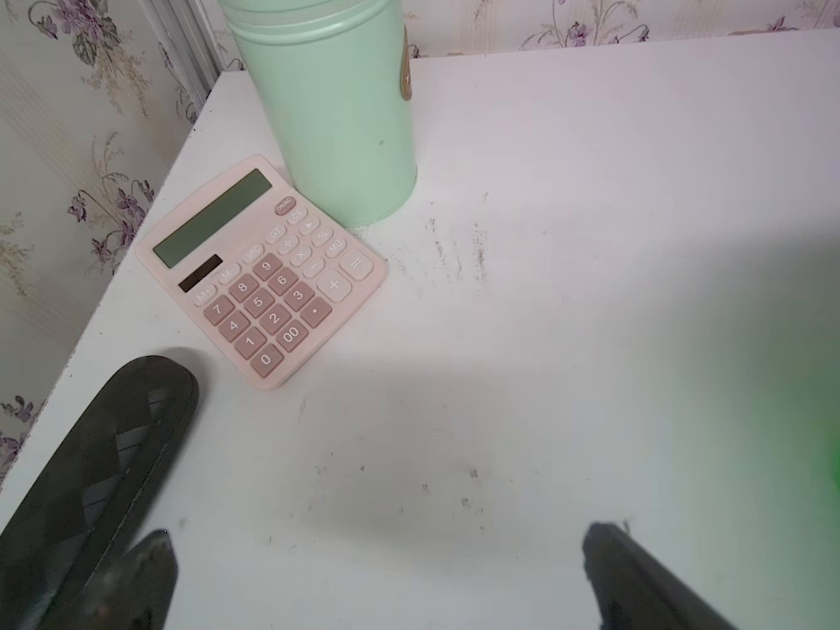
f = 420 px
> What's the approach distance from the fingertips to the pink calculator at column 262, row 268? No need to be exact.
0.21 meters
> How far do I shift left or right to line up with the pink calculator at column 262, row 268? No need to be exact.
left 0.09 meters
